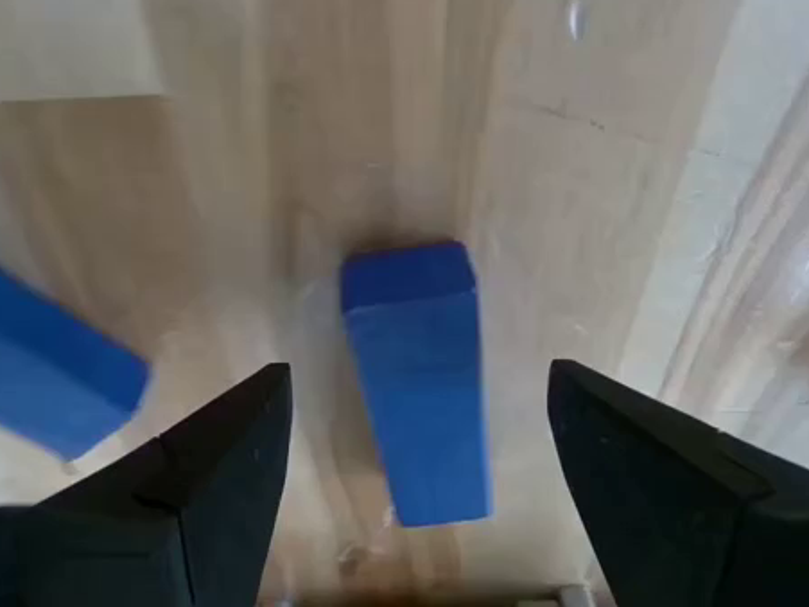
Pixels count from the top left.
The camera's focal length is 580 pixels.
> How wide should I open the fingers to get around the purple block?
24 millimeters
